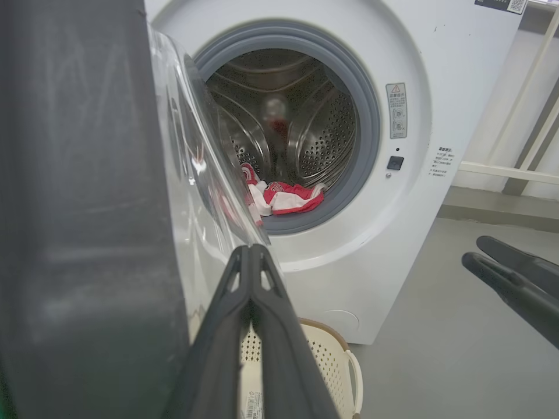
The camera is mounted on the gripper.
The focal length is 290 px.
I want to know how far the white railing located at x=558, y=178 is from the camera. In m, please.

1.386

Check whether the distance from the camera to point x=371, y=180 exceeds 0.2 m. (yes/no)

yes

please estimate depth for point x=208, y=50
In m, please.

0.391

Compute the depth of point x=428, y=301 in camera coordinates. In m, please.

0.870

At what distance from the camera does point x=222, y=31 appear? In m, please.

0.381

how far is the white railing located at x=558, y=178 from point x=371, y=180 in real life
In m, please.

1.482

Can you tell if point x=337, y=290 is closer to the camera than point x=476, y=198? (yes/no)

yes

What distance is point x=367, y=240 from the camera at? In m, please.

0.521

